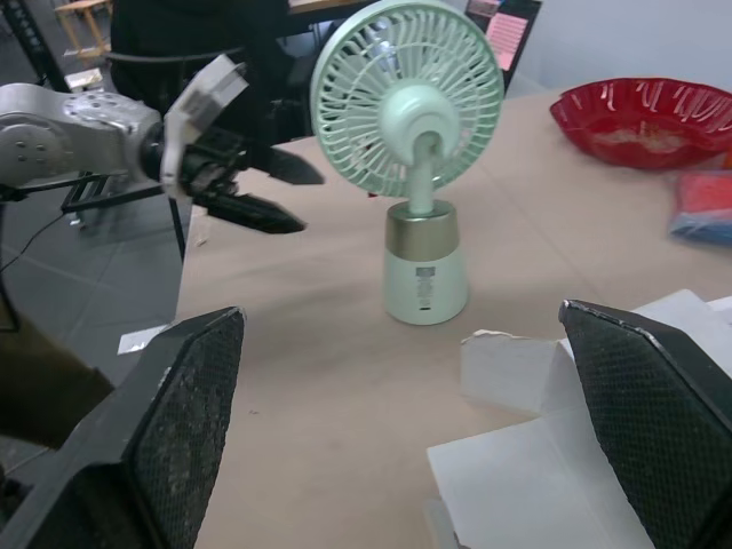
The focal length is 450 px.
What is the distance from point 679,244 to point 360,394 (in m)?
0.34

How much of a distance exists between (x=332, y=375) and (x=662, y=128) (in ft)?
1.80

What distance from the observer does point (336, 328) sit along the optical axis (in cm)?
39.4

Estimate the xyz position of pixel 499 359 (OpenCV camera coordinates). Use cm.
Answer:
(8.4, 5.5, 28.6)

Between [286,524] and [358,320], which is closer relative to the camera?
[286,524]

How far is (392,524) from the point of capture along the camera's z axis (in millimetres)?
268

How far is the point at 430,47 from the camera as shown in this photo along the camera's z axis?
28.8cm

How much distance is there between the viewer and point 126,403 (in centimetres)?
6.2

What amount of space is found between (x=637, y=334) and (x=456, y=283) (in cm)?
29.9

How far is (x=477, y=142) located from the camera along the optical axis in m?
0.33

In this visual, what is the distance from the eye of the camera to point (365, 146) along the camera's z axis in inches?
12.67

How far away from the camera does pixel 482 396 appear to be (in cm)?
32.2

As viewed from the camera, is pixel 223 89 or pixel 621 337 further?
pixel 223 89

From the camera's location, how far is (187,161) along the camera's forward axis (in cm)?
32.1

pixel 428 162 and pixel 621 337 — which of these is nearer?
pixel 621 337

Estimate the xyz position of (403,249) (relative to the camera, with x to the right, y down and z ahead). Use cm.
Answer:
(2.7, -1.9, 35.2)

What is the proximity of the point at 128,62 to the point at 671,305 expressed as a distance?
1.35 metres

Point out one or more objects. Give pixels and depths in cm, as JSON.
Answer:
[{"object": "red scalloped bowl", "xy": [641, 127], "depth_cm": 59.8}]
